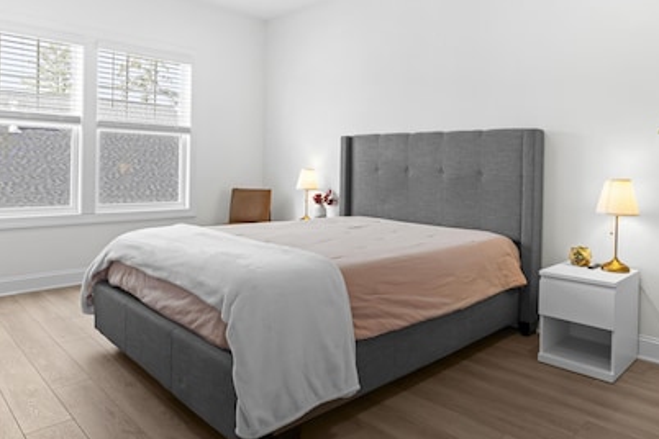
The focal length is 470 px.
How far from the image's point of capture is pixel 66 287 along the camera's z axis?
4236 mm

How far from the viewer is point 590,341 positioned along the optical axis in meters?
2.92

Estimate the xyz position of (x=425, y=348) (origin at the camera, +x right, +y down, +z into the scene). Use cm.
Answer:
(49, 64, 244)

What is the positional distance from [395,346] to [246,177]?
11.5 feet

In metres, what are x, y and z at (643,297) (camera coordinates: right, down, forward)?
(1.87, 0.45, 2.75)

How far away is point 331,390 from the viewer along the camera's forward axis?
1.91 metres

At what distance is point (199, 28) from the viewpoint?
4764mm

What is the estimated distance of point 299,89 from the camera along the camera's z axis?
496cm

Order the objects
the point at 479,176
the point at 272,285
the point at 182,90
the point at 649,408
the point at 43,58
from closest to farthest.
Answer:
the point at 272,285 → the point at 649,408 → the point at 479,176 → the point at 43,58 → the point at 182,90

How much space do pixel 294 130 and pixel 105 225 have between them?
205 cm

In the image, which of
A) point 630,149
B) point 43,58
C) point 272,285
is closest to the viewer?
point 272,285

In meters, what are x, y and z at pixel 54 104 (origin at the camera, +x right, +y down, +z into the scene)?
(-2.36, -1.01, 4.10)

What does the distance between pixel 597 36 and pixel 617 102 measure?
45cm

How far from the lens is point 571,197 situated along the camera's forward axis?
299cm

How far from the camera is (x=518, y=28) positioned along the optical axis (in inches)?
124

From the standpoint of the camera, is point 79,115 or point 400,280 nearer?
point 400,280

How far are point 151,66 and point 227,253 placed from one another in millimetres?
3197

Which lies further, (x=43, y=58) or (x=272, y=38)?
(x=272, y=38)

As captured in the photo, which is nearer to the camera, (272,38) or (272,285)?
(272,285)

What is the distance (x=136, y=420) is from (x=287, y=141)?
3500 millimetres

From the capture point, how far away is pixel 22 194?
4.03 m

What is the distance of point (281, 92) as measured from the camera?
5.19m

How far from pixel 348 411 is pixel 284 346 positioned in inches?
24.7
